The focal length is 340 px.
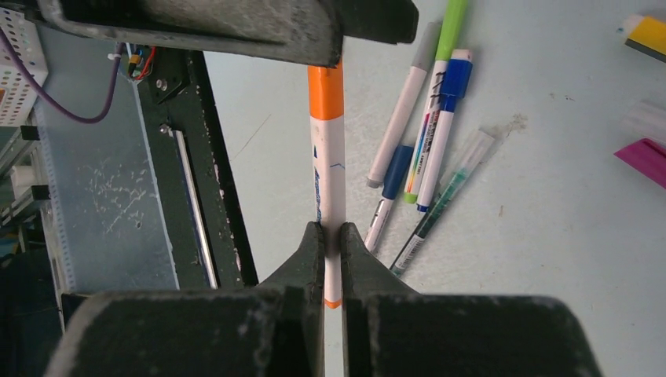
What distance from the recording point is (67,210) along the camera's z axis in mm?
615

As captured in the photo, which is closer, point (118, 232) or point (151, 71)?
point (151, 71)

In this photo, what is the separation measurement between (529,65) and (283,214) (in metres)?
0.23

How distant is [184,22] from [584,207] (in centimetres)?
21.9

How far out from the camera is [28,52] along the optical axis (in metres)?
0.60

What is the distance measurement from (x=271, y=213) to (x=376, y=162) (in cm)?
13.1

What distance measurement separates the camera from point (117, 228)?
51.0cm

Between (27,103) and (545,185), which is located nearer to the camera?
(545,185)

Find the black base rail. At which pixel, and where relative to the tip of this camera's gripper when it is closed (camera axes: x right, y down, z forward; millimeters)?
(212, 157), offset (-137, -53, 226)

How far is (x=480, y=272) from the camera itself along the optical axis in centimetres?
22.9

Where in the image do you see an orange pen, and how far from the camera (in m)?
[330,173], 0.129 m

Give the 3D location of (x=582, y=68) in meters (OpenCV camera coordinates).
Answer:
(0.140, -0.068, 0.190)

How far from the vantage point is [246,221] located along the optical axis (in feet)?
1.17

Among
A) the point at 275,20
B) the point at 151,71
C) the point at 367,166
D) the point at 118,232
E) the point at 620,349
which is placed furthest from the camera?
the point at 118,232

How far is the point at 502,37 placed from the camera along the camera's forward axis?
8.32 inches

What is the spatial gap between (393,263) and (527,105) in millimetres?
144

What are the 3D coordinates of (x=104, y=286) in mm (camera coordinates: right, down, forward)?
(-381, 160, 549)

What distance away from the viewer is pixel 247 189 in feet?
1.15

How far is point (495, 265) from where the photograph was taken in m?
0.22
